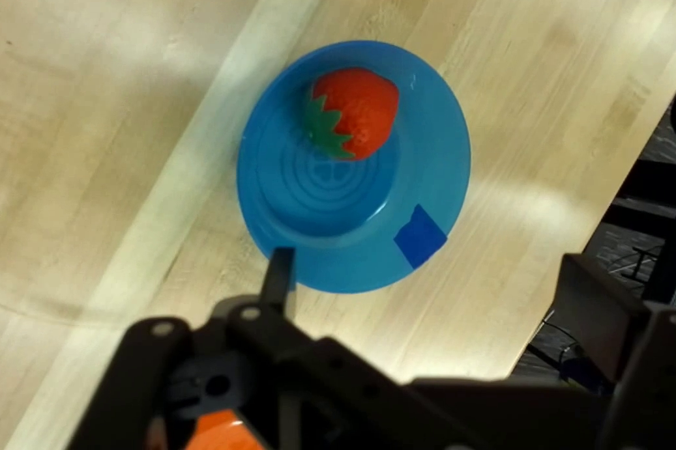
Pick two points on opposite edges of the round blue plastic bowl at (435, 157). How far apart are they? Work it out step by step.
True span ≈ 12.3 cm
Edge pixels: (353, 41), (353, 293)
Span in the image = 293 - 41 = 252 px
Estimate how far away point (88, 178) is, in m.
0.230
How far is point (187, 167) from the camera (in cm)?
24.5
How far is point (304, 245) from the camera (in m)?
0.271
